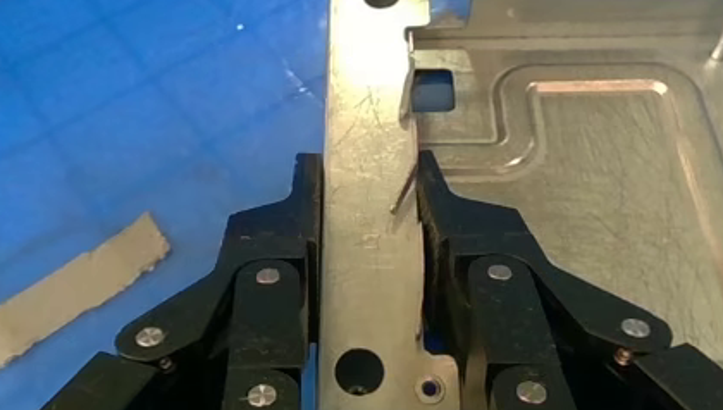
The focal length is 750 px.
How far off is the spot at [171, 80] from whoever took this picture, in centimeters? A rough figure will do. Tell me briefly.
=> Somewhere near 35 cm.
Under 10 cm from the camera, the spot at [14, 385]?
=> no
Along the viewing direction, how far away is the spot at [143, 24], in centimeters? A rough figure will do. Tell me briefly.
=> Approximately 37 cm.
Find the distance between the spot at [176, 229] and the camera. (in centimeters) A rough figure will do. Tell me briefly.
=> Roughly 30 cm.
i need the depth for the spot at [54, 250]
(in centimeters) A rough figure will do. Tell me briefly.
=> Maybe 30 cm.
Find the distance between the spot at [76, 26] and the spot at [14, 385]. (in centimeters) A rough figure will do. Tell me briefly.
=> ~19 cm
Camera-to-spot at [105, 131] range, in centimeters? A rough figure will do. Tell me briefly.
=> The depth is 33 cm.
